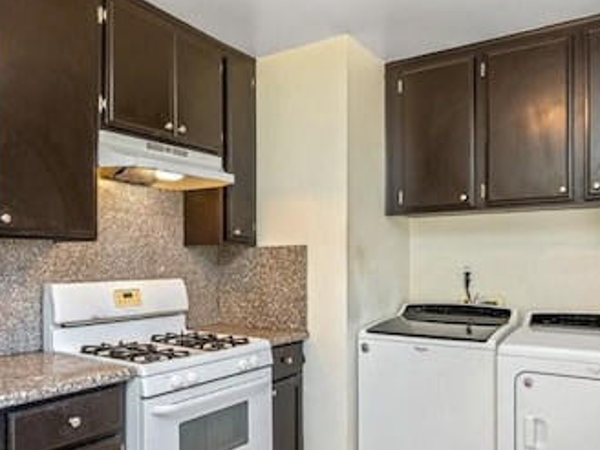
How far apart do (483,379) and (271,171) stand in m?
1.52

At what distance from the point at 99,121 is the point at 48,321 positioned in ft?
2.82

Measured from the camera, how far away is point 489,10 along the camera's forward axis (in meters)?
2.53

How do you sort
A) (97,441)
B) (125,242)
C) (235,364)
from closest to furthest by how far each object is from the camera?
(97,441)
(235,364)
(125,242)

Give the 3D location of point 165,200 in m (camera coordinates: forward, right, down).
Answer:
(2.87, -0.73, -0.13)

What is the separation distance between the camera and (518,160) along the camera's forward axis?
2.77 m

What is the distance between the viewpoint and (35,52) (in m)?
1.89

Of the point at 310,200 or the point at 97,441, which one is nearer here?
the point at 97,441

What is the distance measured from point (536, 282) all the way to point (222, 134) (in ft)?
6.23

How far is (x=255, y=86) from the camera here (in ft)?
10.0

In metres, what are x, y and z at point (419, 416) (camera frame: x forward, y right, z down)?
(2.54, 0.57, 0.92)

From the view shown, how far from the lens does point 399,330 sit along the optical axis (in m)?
2.71

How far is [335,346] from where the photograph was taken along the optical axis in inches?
107

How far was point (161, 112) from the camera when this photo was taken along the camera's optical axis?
94.8 inches

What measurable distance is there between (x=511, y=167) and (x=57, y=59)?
2.15m

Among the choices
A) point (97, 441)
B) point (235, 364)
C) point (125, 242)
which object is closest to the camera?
point (97, 441)

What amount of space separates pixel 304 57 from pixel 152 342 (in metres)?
1.68

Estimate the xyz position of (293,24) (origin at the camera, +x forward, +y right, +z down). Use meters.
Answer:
(2.64, -0.04, -0.96)

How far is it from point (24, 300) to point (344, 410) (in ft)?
5.27

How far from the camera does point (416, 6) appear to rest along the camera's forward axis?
2.47m

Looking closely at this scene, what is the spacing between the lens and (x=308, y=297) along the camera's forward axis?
9.26 ft

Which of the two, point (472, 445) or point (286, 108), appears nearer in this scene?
point (472, 445)

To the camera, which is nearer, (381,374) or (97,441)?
(97,441)
